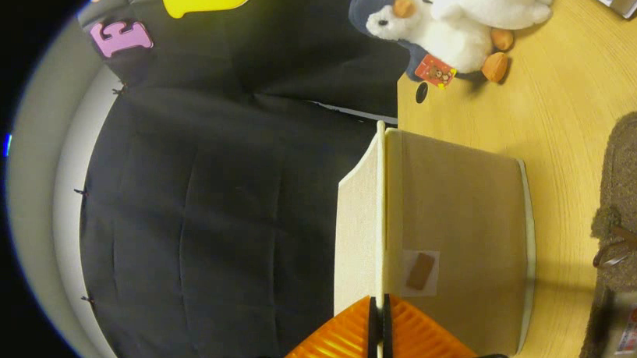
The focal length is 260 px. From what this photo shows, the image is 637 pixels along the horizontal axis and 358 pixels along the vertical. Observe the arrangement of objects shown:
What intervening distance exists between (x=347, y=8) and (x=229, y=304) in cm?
109.3

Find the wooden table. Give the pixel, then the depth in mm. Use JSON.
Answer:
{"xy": [575, 86], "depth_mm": 138}

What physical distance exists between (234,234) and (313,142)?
48.9cm

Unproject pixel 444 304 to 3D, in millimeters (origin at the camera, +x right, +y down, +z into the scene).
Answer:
(86, 105, 148)

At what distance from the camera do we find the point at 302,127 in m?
0.989

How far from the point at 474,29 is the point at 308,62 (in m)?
0.604

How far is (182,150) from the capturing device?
918 mm

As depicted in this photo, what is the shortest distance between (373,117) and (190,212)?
2.853 ft

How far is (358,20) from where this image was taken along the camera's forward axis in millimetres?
267

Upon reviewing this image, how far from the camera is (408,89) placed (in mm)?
621

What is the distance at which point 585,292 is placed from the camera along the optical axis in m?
0.103

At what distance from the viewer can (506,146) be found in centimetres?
25.0

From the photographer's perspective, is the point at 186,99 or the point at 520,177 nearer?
the point at 520,177

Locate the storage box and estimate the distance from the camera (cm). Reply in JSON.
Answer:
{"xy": [455, 233], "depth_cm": 17.0}

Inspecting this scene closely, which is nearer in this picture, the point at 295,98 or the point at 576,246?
the point at 576,246

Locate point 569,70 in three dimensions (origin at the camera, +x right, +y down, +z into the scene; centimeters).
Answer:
(24.3, -14.3, 14.2)

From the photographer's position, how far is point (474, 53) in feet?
0.802

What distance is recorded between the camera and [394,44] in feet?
1.916

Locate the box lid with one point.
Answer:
[359, 233]

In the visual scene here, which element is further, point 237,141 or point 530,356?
point 237,141
